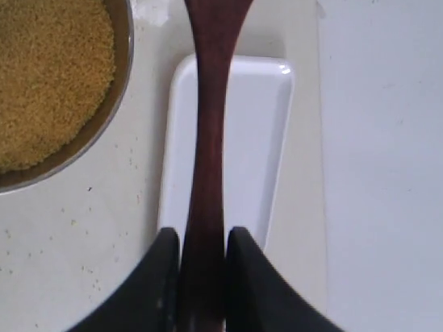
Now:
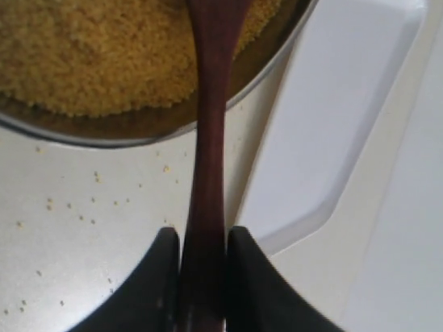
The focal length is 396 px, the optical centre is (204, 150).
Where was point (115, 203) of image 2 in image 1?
[29, 254]
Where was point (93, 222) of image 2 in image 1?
[11, 271]
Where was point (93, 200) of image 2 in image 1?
[7, 253]
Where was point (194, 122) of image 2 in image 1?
[42, 176]
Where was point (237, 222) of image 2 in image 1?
hidden
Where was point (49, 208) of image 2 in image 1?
out of view
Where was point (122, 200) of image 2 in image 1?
[36, 251]
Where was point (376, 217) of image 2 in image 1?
[325, 254]
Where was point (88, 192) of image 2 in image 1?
[3, 247]
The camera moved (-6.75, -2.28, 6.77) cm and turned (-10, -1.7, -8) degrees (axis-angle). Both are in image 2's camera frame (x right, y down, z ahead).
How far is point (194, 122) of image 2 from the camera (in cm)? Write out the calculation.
Same point in image 1: (42, 176)
Lens distortion: small
Corrected for the turn = (42, 176) rotated by (10, 1.7, 8) degrees = (57, 85)
Parallax in x = 57 - 194 = -137 px
Pixels from centre = 57 - 204 = -147 px
Depth = (focal length × move right - pixels from centre × move ahead) / parallax = (396 × (-6.75) - (-147) × 6.77) / (-137) = (-2673 - (-995.19)) / (-137) = -1677.81 / (-137) = 12.2 cm
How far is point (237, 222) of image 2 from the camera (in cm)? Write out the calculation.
Same point in image 1: hidden, so can't triangulate
Depth by eye ≈ 31.2 cm
